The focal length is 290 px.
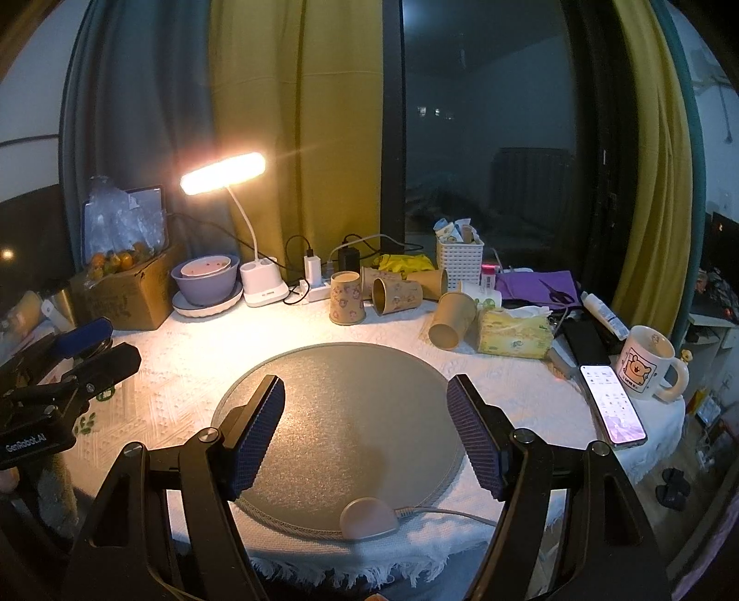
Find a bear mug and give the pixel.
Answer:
(647, 368)

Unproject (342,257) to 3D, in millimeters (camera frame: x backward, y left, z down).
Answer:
(-628, 53, -99)

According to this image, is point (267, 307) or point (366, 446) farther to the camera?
point (267, 307)

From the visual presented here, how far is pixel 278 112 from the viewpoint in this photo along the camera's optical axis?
47.2 cm

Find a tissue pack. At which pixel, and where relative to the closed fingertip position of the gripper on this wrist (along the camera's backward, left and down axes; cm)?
(515, 334), offset (-26.2, -22.7, 1.3)

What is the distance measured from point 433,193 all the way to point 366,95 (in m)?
0.325

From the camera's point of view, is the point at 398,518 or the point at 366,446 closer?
the point at 398,518

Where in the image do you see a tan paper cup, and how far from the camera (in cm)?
[451, 320], 42.3 cm

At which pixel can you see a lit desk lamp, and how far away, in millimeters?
(224, 172), 407 millimeters

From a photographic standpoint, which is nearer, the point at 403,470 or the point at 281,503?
the point at 281,503

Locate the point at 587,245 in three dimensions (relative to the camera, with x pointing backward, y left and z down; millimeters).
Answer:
(-852, -865, -223)

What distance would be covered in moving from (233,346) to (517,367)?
0.470 metres

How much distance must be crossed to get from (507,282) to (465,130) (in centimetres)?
44.2

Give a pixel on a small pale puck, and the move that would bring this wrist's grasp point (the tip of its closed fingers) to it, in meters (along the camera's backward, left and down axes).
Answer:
(368,518), offset (-0.068, -0.001, 0.153)

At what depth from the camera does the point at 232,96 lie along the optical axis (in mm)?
416

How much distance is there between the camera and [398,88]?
1.785 ft

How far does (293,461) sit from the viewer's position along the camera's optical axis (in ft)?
0.857

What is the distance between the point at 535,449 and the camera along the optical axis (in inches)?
2.50

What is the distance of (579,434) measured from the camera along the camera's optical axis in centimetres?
25.1

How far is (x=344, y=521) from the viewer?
0.194 meters

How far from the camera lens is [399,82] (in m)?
0.538

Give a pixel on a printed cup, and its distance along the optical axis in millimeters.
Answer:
(347, 298), 507 millimeters

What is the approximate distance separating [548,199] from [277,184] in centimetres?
92.6
